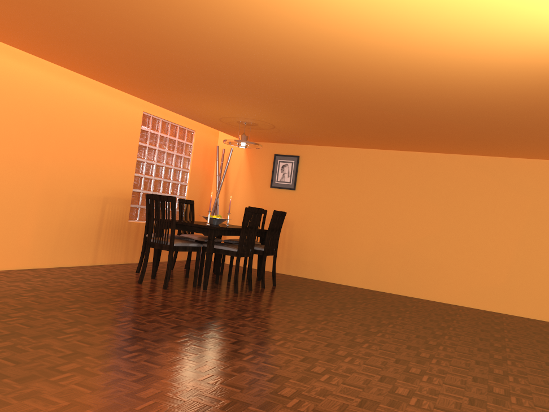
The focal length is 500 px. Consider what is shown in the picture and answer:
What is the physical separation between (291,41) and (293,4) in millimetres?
490

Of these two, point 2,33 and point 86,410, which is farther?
point 2,33

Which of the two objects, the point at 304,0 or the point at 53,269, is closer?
the point at 304,0

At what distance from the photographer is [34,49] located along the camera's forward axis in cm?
358

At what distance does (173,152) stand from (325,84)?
313 cm

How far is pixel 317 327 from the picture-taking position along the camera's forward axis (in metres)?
3.56

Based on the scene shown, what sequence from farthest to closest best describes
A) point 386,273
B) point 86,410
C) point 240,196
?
1. point 240,196
2. point 386,273
3. point 86,410

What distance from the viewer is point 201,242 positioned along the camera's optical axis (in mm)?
5395

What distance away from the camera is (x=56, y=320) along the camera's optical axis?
2.83 meters

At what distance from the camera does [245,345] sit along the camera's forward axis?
2829 millimetres

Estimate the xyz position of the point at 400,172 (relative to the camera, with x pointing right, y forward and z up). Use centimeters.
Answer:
(152, 606, 41)

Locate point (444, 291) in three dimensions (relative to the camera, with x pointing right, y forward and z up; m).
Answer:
(1.95, 5.76, -0.98)

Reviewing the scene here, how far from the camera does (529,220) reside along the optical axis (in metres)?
5.47

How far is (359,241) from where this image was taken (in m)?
6.20

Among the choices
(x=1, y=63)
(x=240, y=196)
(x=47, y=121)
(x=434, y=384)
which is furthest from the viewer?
(x=240, y=196)

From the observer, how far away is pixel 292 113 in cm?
468

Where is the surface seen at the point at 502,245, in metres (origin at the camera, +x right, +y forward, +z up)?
(2.52, 5.55, -0.44)

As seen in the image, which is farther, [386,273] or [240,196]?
[240,196]

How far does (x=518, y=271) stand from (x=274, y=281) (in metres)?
2.66

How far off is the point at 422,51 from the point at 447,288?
374 cm

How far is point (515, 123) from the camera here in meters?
3.99

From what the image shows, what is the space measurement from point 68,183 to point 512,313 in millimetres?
4801

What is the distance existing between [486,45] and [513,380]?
6.00 ft
